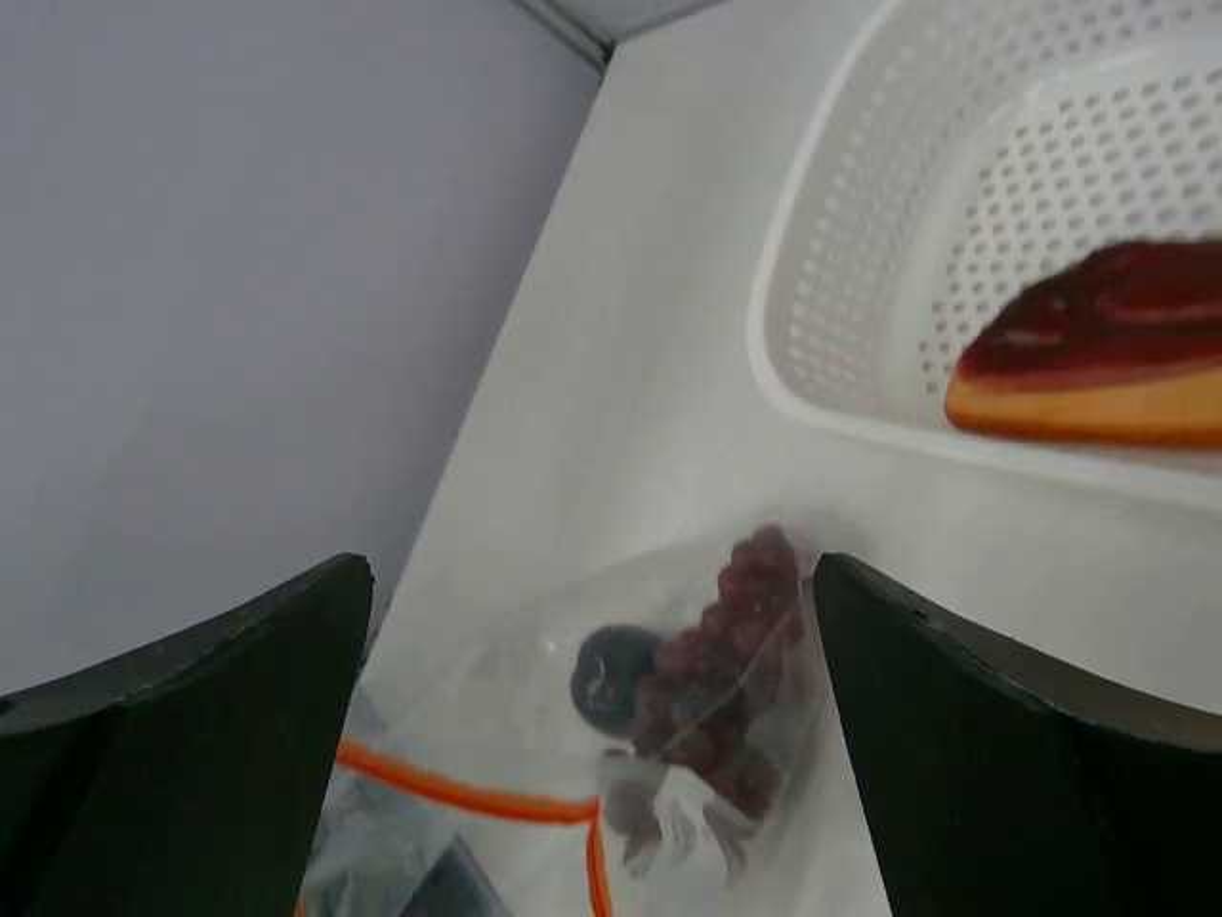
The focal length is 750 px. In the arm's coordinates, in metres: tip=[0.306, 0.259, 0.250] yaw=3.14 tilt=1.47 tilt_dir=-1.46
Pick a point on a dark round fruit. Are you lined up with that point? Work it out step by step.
Dark round fruit: at (617, 654)
Spot straight below the gripper: (1040, 733)
Offset right in the image: about -0.198 m
Offset up in the image: about 0.070 m
Image right, in the arm's axes = (cos(yaw), sin(yaw)) = (cos(3.14), sin(3.14)) = (-1.000, 0.002)
Image up, in the arm's axes = (-sin(yaw), cos(yaw)) = (-0.002, -1.000)
Move = offset right * image right + offset up * image up = -0.198 * (-1.000, 0.002) + 0.070 * (-0.002, -1.000) = (0.198, -0.070) m
Goal = tip + move = (0.306, 0.259) + (0.198, -0.070) = (0.504, 0.189) m
Distance to move = sqrt(0.198^2 + (-0.070)^2) = 0.210 m
Lined up (within 0.02 m)? 0.210 >= 0.02, so no
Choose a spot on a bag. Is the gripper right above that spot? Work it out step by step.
Bag: at (625, 721)
Spot straight below the gripper: (1040, 733)
Offset right in the image: about -0.197 m
Offset up in the image: about 0.034 m
Image right, in the arm's axes = (cos(yaw), sin(yaw)) = (cos(3.14), sin(3.14)) = (-1.000, 0.002)
Image up, in the arm's axes = (-sin(yaw), cos(yaw)) = (-0.002, -1.000)
Move = offset right * image right + offset up * image up = -0.197 * (-1.000, 0.002) + 0.034 * (-0.002, -1.000) = (0.197, -0.034) m
Goal = tip + move = (0.306, 0.259) + (0.197, -0.034) = (0.503, 0.225) m
Distance to move = sqrt(0.197^2 + (-0.034)^2) = 0.200 m
Lined up (within 0.02 m)? 0.200 >= 0.02, so no
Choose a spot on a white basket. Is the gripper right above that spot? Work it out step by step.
White basket: at (990, 138)
Spot straight below the gripper: (1040, 733)
Offset right in the image: about 0.065 m (measured in the arm's xy plane; from this camera angle, the point appears left of the landing spot)
Offset up in the image: about 0.282 m
Image right, in the arm's axes = (cos(yaw), sin(yaw)) = (cos(3.14), sin(3.14)) = (-1.000, 0.002)
Image up, in the arm's axes = (-sin(yaw), cos(yaw)) = (-0.002, -1.000)
Move = offset right * image right + offset up * image up = 0.065 * (-1.000, 0.002) + 0.282 * (-0.002, -1.000) = (-0.066, -0.282) m
Goal = tip + move = (0.306, 0.259) + (-0.066, -0.282) = (0.240, -0.023) m
Distance to move = sqrt((-0.066)^2 + (-0.282)^2) = 0.290 m
Lined up (within 0.02 m)? 0.290 >= 0.02, so no
